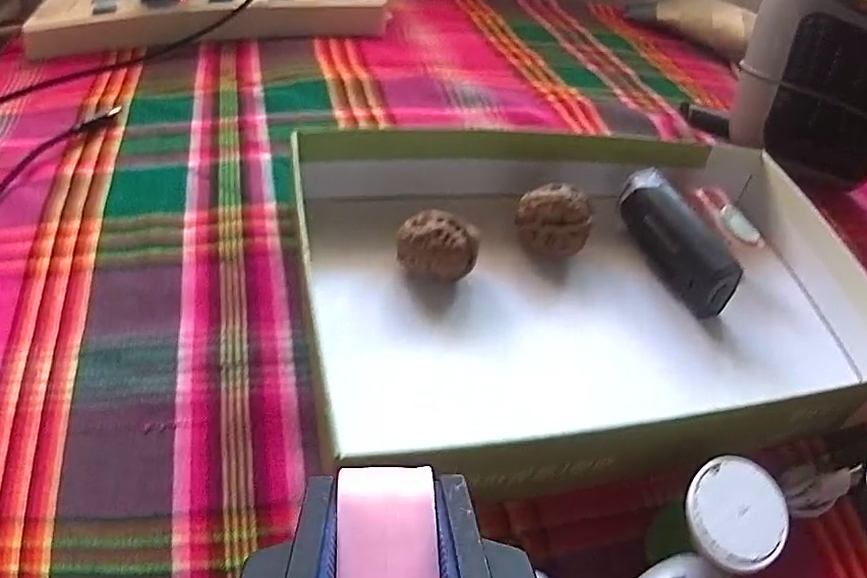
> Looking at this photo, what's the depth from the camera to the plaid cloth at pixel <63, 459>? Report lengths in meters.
~0.174 meters.
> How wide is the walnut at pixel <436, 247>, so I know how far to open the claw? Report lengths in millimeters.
~29 millimeters.
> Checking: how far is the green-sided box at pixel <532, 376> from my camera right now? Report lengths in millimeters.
~210 millimeters.
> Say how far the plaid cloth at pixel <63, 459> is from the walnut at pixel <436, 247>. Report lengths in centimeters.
~14.3 centimeters.
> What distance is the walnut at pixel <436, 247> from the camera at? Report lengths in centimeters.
~21.8 centimeters.
